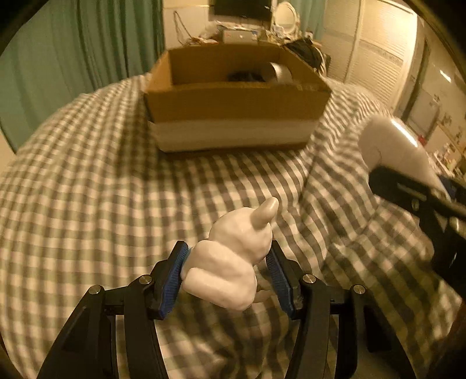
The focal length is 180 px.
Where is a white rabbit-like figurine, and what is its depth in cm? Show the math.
Position in the image: (233, 256)
Opposite edges: (203, 239), (264, 257)
Size in the image = √((264 - 203)² + (257 - 239)²) = 64 px
Physical size ≈ 3.6 cm
Depth = focal length · physical size / size in the image = 180 · 3.6 / 64 = 10.1 cm
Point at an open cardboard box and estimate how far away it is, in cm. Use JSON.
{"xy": [236, 105], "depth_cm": 16.8}
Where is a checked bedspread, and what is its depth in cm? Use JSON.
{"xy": [87, 189], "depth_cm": 14.9}
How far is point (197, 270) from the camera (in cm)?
8.9
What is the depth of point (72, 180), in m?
0.140
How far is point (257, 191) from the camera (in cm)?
20.2
